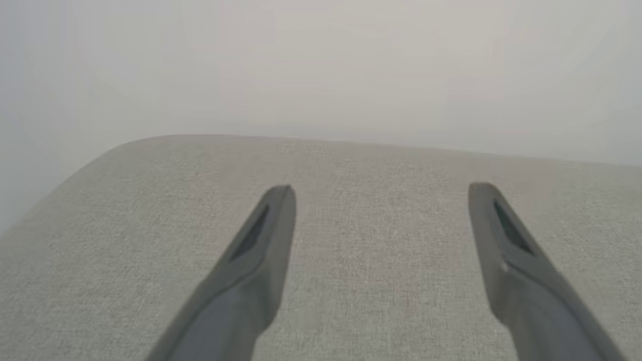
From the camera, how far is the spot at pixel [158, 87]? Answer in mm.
roughly 690 mm
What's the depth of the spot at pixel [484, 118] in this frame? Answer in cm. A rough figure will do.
roughly 64 cm
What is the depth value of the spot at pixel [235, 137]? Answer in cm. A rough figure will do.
roughly 53 cm
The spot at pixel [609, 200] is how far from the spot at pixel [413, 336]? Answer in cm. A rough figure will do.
roughly 24 cm
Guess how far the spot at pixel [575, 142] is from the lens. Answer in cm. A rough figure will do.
roughly 65 cm
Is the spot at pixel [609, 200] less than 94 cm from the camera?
yes
